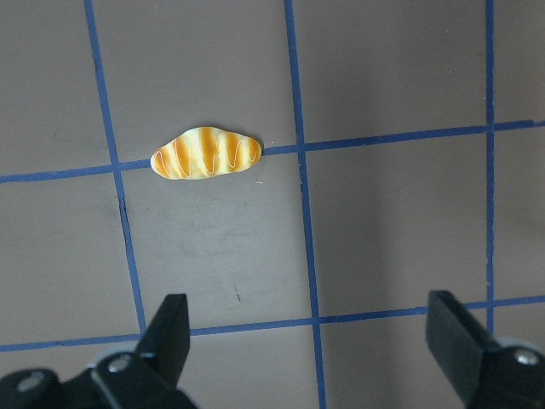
nearest pick (the point at (65, 92), the point at (458, 366)): point at (458, 366)
the point at (65, 92) to the point at (458, 366) straight line (cm): 52.8
the point at (512, 30) compared to the point at (396, 365), nearer: point at (512, 30)
the point at (484, 192) z-depth (cm): 51.8
distance from camera to the point at (121, 71) (cm): 49.0
the point at (485, 196) camera depth (cm): 51.9
